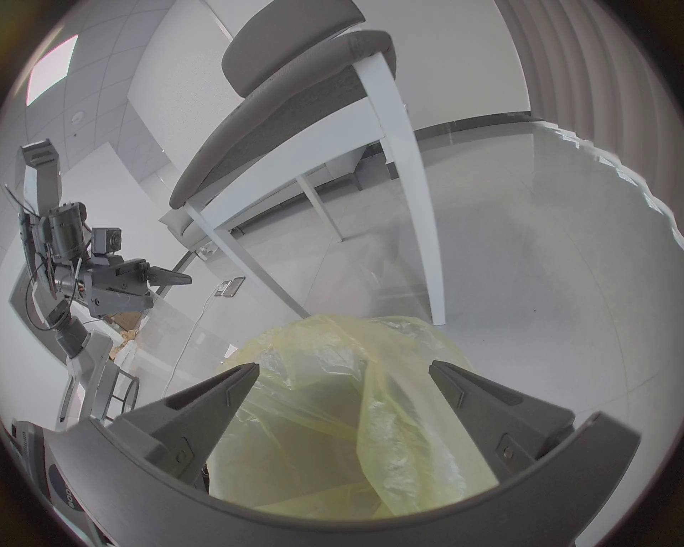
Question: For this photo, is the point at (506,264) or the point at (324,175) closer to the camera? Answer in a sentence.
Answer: The point at (506,264) is closer.

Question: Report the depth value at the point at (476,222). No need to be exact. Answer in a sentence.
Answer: It's 477 mm away.

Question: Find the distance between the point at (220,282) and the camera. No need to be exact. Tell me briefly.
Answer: Roughly 1115 mm.

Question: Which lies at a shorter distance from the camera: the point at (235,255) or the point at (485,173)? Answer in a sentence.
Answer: That would be the point at (235,255).

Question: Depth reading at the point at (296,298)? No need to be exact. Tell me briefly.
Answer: Estimated at 633 mm.

